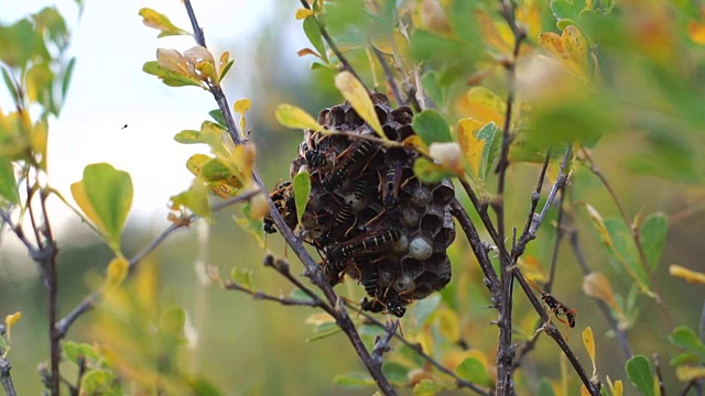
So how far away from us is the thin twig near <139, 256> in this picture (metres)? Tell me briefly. The depth of the thin twig near <139, 256> is 0.211 m.
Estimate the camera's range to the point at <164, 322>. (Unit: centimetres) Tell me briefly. The point at <164, 322> sits 25.7 cm from the camera.
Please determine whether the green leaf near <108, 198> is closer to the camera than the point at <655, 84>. no
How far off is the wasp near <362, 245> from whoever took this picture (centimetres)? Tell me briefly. The wasp near <362, 245> lies at roughly 24.7 cm from the camera.
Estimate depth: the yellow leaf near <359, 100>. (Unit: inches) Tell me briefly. Looking through the camera, the yellow leaf near <359, 100> is about 8.6 in away.
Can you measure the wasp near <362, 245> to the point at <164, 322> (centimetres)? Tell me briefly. As the crow flies, the wasp near <362, 245> to the point at <164, 322> is 4.9 cm.
